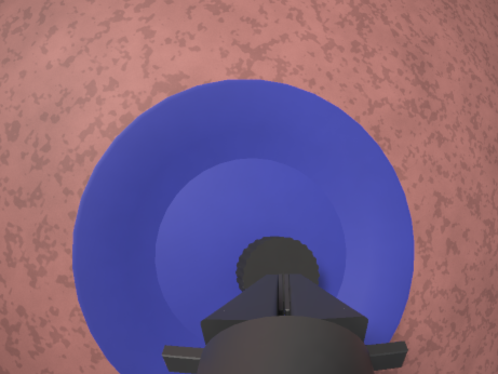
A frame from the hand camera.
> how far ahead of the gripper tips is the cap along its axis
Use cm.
2.7
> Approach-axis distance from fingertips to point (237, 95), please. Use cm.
7.8
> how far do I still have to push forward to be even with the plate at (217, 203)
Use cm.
5.6
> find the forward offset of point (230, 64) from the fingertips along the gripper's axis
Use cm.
11.0
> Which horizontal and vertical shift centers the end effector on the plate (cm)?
4.1 to the left / 1.9 up
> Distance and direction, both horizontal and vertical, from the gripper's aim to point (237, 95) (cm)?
2.9 to the left / 8.4 up
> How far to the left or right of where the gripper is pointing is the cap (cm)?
0.4 to the left
